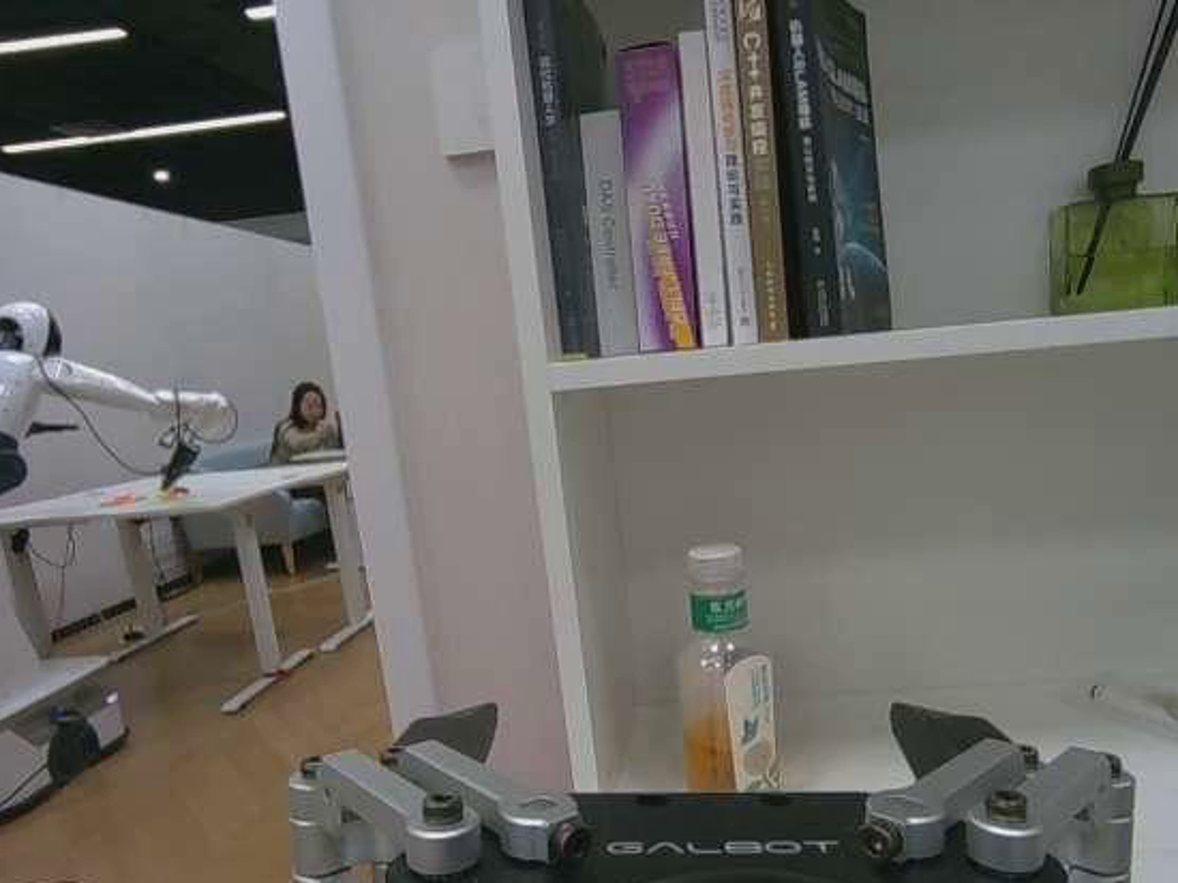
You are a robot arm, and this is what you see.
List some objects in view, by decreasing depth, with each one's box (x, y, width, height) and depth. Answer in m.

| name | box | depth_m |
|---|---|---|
| blue sofa | [182, 442, 148, 132] | 4.880 |
| book | [812, 0, 79, 332] | 0.641 |
| plastic beverage bottle | [679, 542, 103, 249] | 0.592 |
| book | [580, 109, 58, 247] | 0.586 |
| book | [679, 30, 51, 317] | 0.577 |
| book | [525, 0, 83, 356] | 0.571 |
| book | [617, 43, 81, 308] | 0.566 |
| book | [769, 0, 71, 336] | 0.560 |
| book | [705, 0, 53, 345] | 0.552 |
| book | [735, 0, 53, 341] | 0.537 |

